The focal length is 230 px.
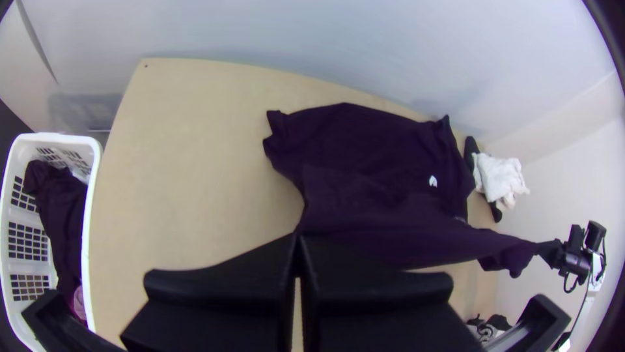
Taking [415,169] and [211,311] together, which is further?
[415,169]

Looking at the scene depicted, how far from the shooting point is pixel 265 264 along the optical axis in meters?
0.061

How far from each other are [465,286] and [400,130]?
20.03 inches

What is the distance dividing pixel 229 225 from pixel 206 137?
161 mm

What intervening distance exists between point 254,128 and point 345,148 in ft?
0.590

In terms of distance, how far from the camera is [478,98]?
541 mm

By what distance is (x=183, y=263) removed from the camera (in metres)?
0.306

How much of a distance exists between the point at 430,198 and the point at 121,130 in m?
0.686

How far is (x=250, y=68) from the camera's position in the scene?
439 mm

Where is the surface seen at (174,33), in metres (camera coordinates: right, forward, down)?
(-0.255, 0.342, -0.305)

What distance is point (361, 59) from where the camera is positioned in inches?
18.10

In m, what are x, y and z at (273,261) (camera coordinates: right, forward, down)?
(-0.007, 0.065, 0.025)

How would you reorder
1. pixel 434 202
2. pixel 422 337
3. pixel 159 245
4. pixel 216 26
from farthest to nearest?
pixel 434 202 > pixel 216 26 > pixel 159 245 > pixel 422 337

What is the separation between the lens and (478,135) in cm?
78.7

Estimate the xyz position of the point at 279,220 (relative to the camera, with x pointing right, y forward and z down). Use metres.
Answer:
(-0.029, 0.373, 0.067)

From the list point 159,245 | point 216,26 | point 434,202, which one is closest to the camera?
point 159,245

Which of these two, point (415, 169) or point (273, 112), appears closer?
point (273, 112)

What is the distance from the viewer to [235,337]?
0.109ft

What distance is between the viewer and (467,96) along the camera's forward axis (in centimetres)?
54.3

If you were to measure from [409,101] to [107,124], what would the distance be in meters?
1.032

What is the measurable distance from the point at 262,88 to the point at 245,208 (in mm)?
245

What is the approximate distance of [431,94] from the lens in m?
0.567

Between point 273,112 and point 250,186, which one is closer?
point 250,186
